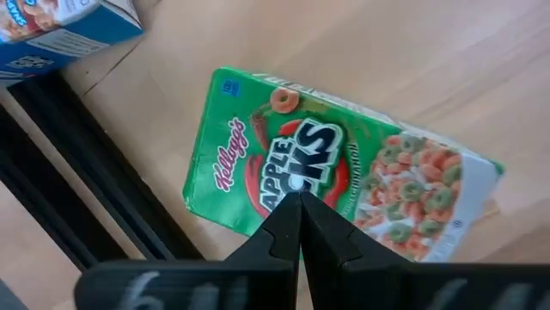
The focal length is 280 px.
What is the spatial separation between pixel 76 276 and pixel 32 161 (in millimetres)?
101

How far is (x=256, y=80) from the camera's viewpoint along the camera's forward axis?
0.126m

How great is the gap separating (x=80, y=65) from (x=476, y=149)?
0.242m

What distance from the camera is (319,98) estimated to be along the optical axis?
0.403ft

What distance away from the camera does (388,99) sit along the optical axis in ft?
0.489

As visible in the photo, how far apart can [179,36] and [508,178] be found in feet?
0.655

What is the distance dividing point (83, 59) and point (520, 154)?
10.25 inches

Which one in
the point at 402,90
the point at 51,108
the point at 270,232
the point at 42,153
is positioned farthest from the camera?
the point at 42,153

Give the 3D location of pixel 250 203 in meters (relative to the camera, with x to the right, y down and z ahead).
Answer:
(-0.013, 0.023, 0.139)

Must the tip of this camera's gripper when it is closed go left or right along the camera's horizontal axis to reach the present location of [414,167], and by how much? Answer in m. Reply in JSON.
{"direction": "right", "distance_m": 0.050}

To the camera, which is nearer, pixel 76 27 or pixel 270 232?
pixel 270 232

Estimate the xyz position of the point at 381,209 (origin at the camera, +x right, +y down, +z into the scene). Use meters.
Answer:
(0.049, 0.024, 0.128)

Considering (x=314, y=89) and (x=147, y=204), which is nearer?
(x=314, y=89)

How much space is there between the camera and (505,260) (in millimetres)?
163

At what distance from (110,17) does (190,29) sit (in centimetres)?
4.0

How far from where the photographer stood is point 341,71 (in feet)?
0.490

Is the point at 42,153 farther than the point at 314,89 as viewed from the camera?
Yes

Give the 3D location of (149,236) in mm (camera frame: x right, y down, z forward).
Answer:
(-87, 54, 190)

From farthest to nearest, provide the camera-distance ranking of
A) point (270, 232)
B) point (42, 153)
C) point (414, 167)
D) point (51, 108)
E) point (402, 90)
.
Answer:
point (42, 153), point (51, 108), point (402, 90), point (414, 167), point (270, 232)

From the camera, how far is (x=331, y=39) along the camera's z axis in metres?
0.146

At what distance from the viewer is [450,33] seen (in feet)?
0.443

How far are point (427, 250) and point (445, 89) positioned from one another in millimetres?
81

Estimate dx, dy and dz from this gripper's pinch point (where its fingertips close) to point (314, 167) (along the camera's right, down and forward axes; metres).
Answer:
(0.007, -0.014, 0.018)

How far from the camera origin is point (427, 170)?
0.121m

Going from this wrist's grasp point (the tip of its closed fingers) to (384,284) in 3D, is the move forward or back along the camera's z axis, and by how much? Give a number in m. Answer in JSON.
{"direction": "back", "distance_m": 0.068}

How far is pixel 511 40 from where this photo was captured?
0.431ft

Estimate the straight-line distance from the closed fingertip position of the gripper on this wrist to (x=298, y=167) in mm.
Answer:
24
